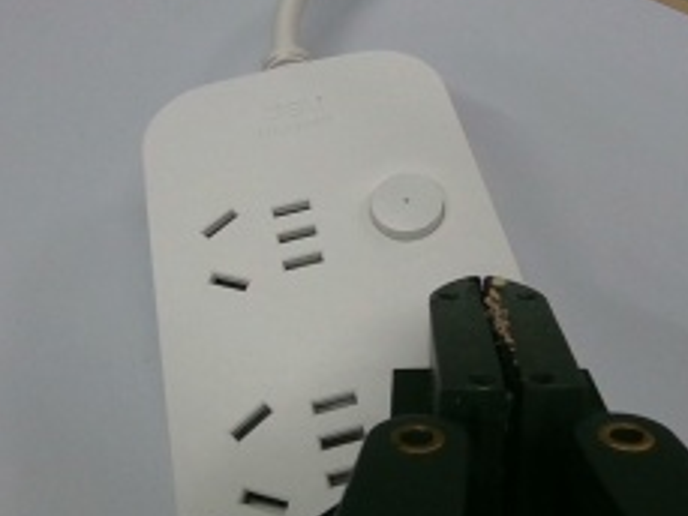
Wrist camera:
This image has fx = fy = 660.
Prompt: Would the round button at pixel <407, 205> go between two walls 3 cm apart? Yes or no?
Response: Yes

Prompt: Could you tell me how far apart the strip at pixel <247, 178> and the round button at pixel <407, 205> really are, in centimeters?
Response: 3.4 cm

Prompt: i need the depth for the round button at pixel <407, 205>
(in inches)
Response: 5.0 in

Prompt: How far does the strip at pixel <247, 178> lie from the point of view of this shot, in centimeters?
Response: 13.2 cm

